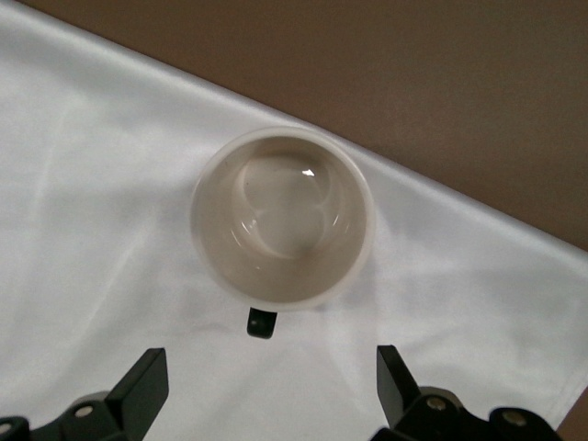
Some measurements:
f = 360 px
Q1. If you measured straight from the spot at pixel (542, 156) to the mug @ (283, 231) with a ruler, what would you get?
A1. 7.7 inches

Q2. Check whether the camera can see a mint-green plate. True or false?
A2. False

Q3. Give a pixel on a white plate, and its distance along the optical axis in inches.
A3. Not found

